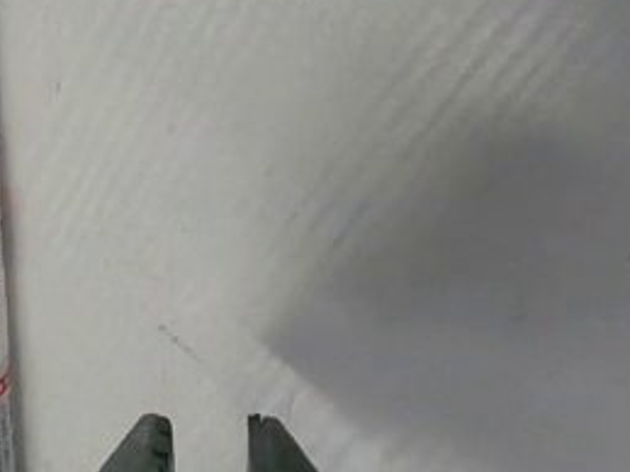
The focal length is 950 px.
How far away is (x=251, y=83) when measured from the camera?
16.4 cm

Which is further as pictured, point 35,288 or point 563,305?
point 35,288

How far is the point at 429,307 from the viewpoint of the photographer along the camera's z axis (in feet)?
0.533

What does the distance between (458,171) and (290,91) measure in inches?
1.22

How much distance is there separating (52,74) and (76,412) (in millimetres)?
67

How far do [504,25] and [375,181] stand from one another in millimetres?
31

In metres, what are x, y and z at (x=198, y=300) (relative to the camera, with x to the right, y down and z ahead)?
(-0.022, 0.012, 0.175)

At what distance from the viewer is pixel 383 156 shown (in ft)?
0.526

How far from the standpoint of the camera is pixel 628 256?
5.98 inches

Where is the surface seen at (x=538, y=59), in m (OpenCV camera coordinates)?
(0.034, -0.026, 0.151)

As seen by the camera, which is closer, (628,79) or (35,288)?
(628,79)

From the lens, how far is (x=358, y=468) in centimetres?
17.1

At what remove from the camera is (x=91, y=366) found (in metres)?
0.184

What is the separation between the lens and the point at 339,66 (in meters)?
0.160

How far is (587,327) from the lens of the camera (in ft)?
0.511

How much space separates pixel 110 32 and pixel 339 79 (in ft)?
0.141

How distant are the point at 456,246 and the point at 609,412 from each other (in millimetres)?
37

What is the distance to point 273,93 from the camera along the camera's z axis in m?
0.164

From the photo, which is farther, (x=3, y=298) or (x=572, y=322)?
(x=3, y=298)

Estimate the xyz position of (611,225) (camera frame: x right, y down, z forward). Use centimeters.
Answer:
(4.5, -0.1, 15.2)

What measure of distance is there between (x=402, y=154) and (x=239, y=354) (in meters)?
0.047
